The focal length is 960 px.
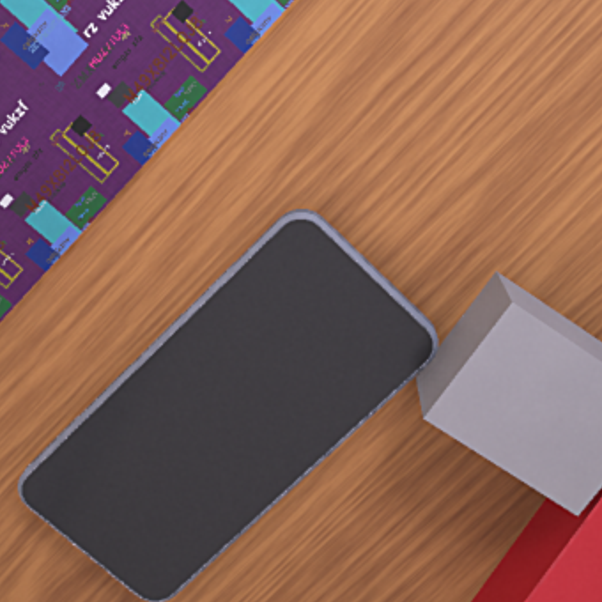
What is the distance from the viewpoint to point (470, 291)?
0.34 meters

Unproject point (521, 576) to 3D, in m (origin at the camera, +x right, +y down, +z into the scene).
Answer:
(0.079, 0.099, 0.349)

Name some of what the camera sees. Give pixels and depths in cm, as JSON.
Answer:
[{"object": "phone", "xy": [229, 408], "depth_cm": 34.5}, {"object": "block", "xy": [537, 395], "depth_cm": 31.2}]

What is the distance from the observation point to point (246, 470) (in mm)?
352

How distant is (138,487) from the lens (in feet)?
1.17

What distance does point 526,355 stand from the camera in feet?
1.01

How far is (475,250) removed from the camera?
33.1 cm

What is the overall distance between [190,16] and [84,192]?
0.25m

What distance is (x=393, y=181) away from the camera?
0.32 metres

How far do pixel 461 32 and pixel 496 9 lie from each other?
1.4 centimetres

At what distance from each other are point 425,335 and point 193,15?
2.807 ft

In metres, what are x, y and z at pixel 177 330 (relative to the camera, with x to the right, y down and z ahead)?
(-0.042, 0.010, 0.336)

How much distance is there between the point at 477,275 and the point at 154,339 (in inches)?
4.57

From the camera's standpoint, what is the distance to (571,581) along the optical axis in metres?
0.33

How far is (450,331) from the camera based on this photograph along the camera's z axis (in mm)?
341
